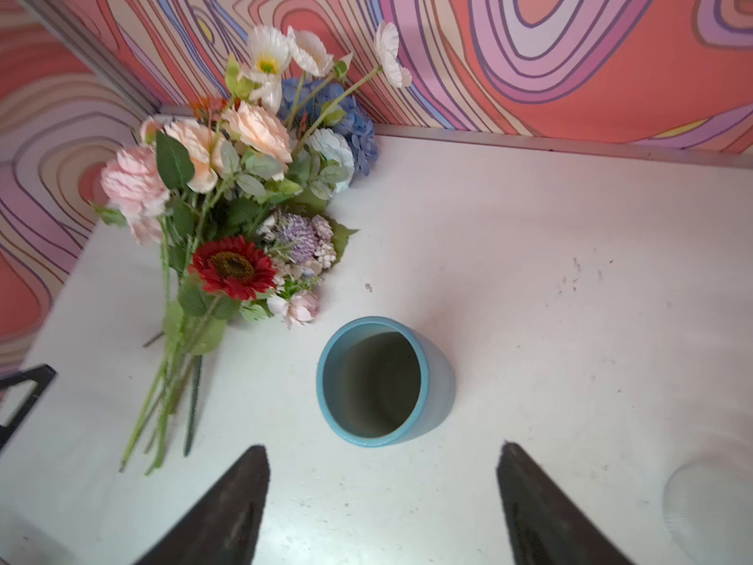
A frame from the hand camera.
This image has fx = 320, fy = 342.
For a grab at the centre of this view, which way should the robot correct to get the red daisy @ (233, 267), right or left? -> left
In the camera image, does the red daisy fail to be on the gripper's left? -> no
